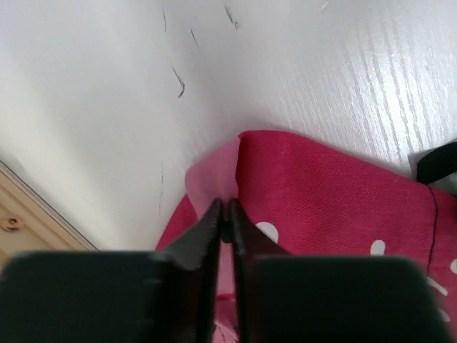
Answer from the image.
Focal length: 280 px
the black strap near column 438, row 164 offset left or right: Right by 4 in.
